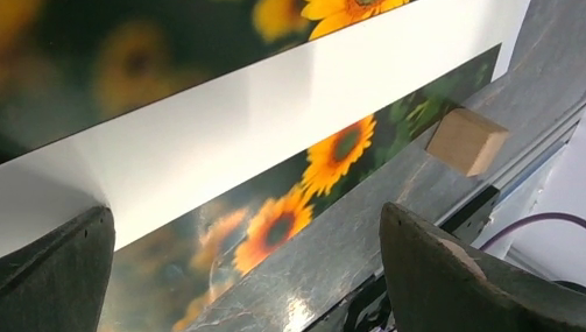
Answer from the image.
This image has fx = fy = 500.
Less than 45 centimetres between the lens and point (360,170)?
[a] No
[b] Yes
b
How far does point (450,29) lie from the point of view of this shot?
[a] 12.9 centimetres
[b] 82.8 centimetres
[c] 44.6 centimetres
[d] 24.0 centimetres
d
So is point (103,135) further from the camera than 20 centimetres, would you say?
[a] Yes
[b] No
b
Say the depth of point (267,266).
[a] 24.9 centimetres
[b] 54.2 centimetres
a
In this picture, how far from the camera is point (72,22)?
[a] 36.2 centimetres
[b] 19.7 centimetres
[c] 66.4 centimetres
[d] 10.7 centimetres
d
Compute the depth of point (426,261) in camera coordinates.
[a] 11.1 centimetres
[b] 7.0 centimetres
a
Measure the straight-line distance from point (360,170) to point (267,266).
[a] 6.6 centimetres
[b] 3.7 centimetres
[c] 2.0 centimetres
a
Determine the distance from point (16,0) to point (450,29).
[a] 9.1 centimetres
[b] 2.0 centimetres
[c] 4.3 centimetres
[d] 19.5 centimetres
d
